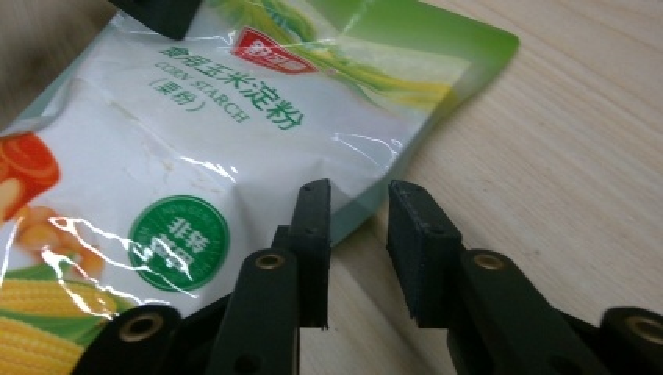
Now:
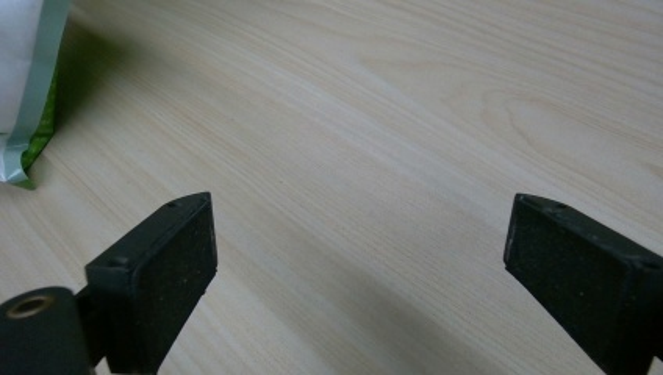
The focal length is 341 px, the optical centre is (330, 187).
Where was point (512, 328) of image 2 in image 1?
out of view
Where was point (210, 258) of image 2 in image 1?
on the gripper
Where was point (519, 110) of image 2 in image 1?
out of view
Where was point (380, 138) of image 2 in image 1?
out of view
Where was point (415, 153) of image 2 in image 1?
out of view
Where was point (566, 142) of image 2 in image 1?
out of view
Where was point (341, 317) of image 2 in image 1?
out of view
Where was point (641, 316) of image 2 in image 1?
on the gripper
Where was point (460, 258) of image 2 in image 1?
out of view
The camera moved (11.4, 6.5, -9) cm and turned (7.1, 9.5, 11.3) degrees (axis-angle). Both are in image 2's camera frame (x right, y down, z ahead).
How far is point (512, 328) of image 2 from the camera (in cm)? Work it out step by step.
In image 1: out of view, so can't triangulate
Estimated depth ≈ 14.1 cm
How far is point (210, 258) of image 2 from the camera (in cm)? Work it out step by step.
In image 1: it moves with the camera, so can't triangulate
Estimated depth ≈ 9.0 cm
